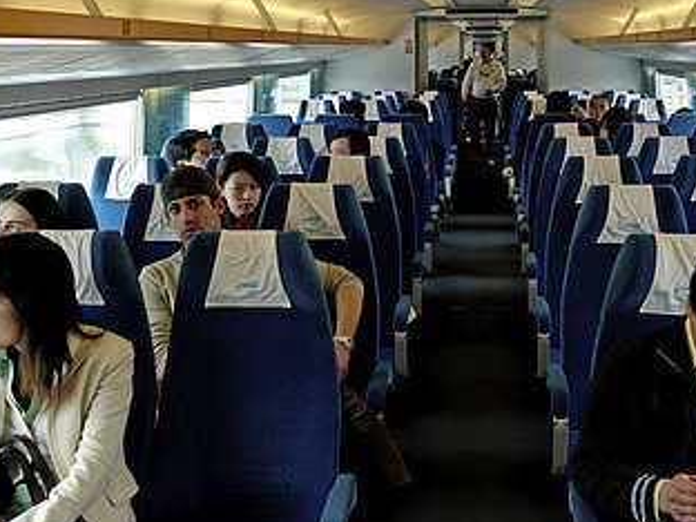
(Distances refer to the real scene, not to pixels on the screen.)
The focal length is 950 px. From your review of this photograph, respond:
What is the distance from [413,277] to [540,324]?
147 cm

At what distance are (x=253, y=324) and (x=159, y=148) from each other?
8157mm

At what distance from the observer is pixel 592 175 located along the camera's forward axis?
5.81 metres

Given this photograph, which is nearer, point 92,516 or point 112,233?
point 92,516

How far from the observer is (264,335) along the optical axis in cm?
304

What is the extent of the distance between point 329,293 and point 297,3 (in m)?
8.69

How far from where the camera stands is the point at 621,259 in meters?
3.14

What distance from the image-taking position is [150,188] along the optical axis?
209 inches

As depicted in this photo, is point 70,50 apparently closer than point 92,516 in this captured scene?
No

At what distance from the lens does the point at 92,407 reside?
2834mm

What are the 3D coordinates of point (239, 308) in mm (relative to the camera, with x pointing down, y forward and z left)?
(150, 3063, 339)

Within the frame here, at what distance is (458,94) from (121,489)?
71.3 feet

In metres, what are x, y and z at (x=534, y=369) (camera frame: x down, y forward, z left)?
(0.73, 6.35, -1.25)

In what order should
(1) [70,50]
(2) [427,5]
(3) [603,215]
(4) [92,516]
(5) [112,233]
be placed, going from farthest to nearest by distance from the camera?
(2) [427,5] > (1) [70,50] > (3) [603,215] > (5) [112,233] > (4) [92,516]

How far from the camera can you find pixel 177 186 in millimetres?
4122

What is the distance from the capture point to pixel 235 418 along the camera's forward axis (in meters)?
3.04

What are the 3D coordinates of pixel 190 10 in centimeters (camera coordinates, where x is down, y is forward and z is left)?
(-245, 933, 153)

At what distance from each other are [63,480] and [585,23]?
19.8 m

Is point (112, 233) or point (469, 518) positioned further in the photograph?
point (469, 518)

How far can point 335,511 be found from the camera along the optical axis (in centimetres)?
274

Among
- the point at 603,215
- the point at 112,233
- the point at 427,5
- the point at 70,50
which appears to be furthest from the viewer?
the point at 427,5

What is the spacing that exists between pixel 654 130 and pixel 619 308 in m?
6.34

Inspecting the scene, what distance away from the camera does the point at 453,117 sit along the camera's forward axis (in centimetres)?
2057
